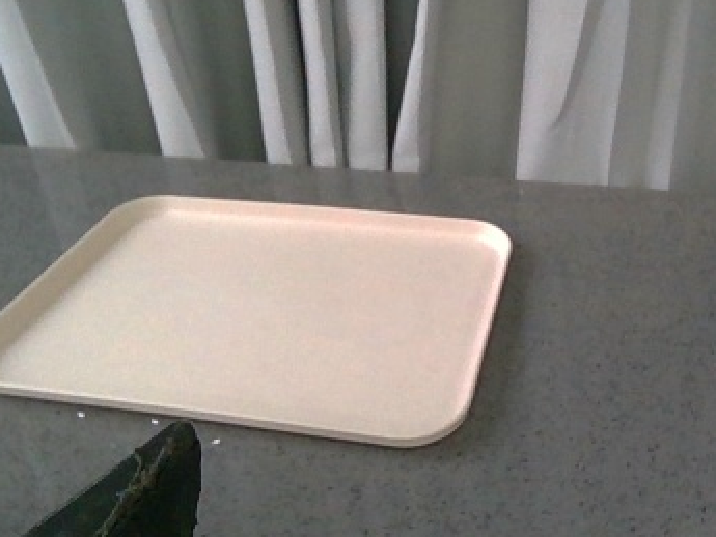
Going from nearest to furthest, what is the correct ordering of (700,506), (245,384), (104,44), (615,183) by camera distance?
(700,506) → (245,384) → (615,183) → (104,44)

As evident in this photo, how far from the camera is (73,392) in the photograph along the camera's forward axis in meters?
0.489

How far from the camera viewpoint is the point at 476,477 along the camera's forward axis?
1.348 feet

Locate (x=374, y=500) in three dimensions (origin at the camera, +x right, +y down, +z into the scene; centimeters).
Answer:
(0.9, 11.3, 40.5)

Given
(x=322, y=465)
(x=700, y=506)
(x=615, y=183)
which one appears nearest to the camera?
(x=700, y=506)

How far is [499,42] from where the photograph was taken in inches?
25.41

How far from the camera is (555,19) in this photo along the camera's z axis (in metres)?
0.582

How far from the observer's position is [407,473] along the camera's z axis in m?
0.417

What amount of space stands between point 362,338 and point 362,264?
0.289 ft

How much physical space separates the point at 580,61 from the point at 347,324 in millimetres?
259

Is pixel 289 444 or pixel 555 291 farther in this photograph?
pixel 555 291

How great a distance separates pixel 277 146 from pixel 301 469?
377 millimetres

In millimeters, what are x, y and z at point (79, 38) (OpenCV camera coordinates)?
(-243, -204, 768)

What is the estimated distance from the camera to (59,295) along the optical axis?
23.24 inches

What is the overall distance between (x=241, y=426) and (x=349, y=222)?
220 mm

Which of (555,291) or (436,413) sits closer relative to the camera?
(436,413)

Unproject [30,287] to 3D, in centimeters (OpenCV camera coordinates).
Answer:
(-21.4, 1.2, 57.8)

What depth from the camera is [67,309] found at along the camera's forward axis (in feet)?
1.886

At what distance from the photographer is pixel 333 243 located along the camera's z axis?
61.8 cm

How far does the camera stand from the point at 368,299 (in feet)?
1.812

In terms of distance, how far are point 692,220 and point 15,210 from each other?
0.539 meters

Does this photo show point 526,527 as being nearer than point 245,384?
Yes

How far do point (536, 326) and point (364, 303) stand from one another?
0.374ft
